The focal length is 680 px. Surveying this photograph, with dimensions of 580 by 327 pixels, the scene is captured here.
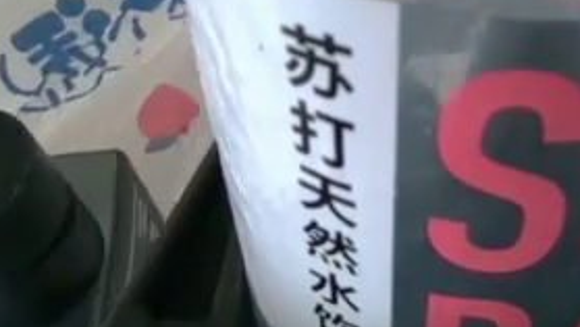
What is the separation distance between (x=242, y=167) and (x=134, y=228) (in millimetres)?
109

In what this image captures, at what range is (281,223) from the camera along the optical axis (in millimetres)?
70

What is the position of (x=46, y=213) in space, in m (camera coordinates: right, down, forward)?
(-0.046, 0.009, 0.137)

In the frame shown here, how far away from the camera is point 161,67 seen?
257 millimetres

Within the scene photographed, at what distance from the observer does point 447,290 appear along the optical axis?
6.6 centimetres

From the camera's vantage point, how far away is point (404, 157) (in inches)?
2.21

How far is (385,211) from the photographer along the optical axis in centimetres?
6.1

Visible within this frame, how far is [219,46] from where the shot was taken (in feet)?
0.194

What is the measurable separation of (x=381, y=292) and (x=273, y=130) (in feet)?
0.068

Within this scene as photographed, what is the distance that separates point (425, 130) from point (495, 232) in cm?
1.3

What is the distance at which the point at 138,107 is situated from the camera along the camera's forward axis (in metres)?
0.257

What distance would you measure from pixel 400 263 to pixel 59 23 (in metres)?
0.173

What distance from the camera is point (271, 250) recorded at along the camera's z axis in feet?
0.243

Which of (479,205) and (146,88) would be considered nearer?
(479,205)

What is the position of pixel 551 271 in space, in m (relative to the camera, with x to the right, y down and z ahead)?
(0.025, 0.010, 0.063)

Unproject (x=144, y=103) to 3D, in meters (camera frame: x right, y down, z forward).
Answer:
(-0.052, -0.022, 0.259)

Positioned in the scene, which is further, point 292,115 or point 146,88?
point 146,88

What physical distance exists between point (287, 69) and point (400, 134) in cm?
1.0

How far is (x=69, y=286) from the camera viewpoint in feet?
0.486
